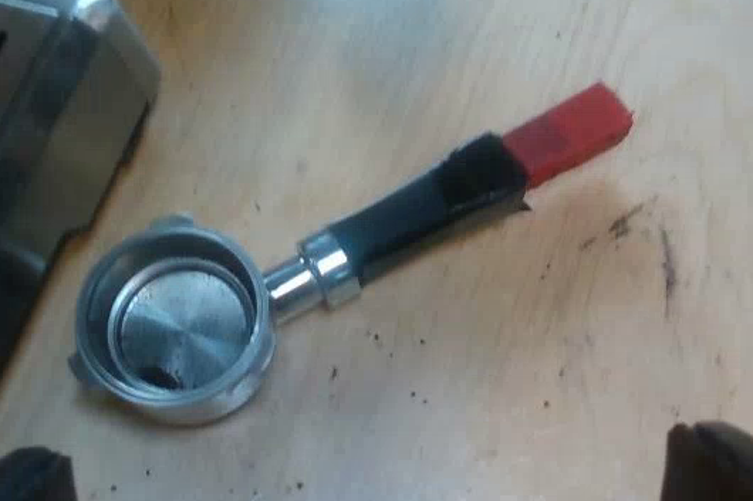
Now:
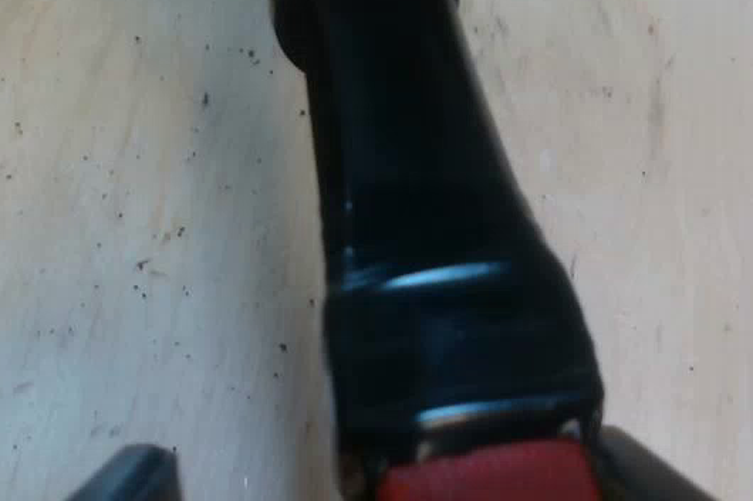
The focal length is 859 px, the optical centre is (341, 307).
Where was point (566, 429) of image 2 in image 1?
moved
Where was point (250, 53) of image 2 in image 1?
[377, 336]
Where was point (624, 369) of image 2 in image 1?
out of view
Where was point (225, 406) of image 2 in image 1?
out of view
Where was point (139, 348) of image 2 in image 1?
out of view
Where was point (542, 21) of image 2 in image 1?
[624, 340]
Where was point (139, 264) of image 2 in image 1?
out of view
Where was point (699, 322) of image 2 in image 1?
out of view
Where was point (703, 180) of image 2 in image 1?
out of view
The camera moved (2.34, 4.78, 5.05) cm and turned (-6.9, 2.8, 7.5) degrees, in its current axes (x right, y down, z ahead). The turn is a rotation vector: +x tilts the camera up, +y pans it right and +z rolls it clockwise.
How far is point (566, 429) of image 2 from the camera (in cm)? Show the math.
Match in image 1: it moved, so can't triangulate
Depth by eye ≈ 10.0 cm
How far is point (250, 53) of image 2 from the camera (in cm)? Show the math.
Match in image 1: (377, 336)
Lens distortion: small
Without the rotation = (377, 336) rotated by (6.9, -2.8, -7.5) degrees = (332, 230)
Disparity in y = 230 - 53 = 177 px
Pixels from centre = 230 - 307 = -77 px
Depth = (focal length · move down - pixels from centre · move ahead) / disparity = (859 · 4.78 - (-77) · 5.05) / 177 = (4106.02 - (-388.85)) / 177 = 4494.87 / 177 = 25.4 cm
